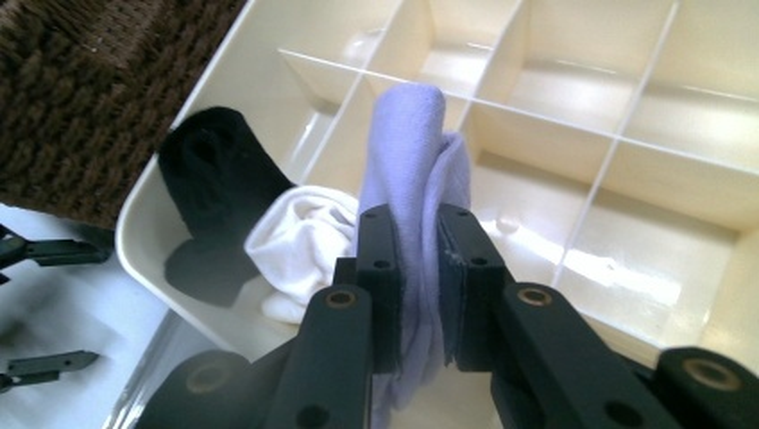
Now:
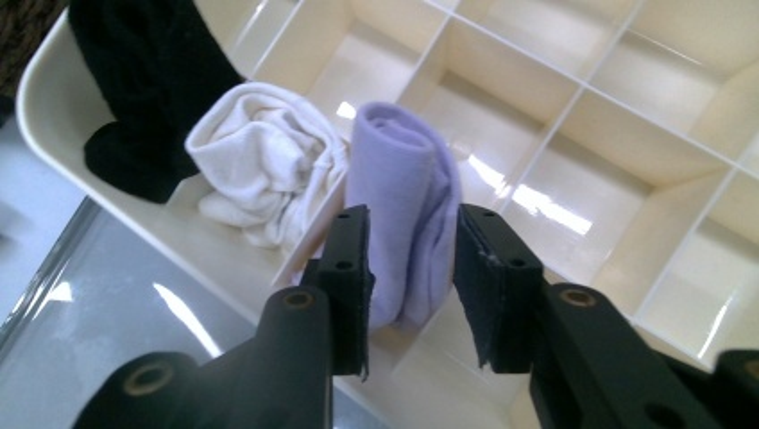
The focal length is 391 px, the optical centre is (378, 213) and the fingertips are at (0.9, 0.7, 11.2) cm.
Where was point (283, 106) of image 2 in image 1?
[329, 203]
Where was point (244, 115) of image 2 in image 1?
[295, 216]
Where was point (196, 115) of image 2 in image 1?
[253, 220]
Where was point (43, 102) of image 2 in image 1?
[137, 231]
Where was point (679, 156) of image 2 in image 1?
[751, 191]
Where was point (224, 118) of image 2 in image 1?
[278, 221]
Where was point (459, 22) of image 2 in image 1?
[481, 105]
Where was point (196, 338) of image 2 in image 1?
out of view
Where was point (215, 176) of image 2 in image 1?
[272, 274]
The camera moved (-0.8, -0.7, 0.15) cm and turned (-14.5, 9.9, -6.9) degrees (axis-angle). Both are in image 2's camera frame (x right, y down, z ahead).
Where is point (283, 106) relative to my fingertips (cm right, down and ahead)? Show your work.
In image 1: (329, 203)
Lens distortion: small
With the camera's turn undone = (329, 203) rotated by (14.5, -9.9, 6.9) degrees = (262, 88)
Parallax in x = 262 - 283 = -21 px
Pixels from centre = 262 - 378 = -116 px
Depth = (focal length * move right - pixels from centre * move ahead) / parallax = (391 * (-0.8) - (-116) * 0.15) / (-21) = (-312.8 - (-17.4)) / (-21) = -295.4 / (-21) = 14.1 cm
Right of the camera = (x - centre x) * depth / focal length = (283 - 378) * 14.1 / 391 = -3.4 cm
Down from the camera = (y - centre y) * depth / focal length = (106 - 213) * 14.1 / 391 = -3.9 cm
From the fingertips = (right, down, depth) - fingertips = (-3.4, -3.9, 14.1) - (0.9, 0.7, 11.2) = (-4.3, -4.6, 2.9) cm
If I closed now, would that point be between the fingertips? no
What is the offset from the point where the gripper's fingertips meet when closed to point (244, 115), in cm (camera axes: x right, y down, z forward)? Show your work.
In image 1: (295, 216)
Lens distortion: small
With the camera's turn undone = (295, 216) rotated by (14.5, -9.9, 6.9) degrees = (223, 97)
Parallax in x = 223 - 244 = -21 px
Pixels from centre = 223 - 378 = -155 px
Depth = (focal length * move right - pixels from centre * move ahead) / parallax = (391 * (-0.8) - (-155) * 0.15) / (-21) = (-312.8 - (-23.25)) / (-21) = -289.55 / (-21) = 13.8 cm
Right of the camera = (x - centre x) * depth / focal length = (244 - 378) * 13.8 / 391 = -4.7 cm
Down from the camera = (y - centre y) * depth / focal length = (115 - 213) * 13.8 / 391 = -3.5 cm
From the fingertips = (right, down, depth) - fingertips = (-4.7, -3.5, 13.8) - (0.9, 0.7, 11.2) = (-5.6, -4.2, 2.6) cm
If I closed now, would that point be between the fingertips? no
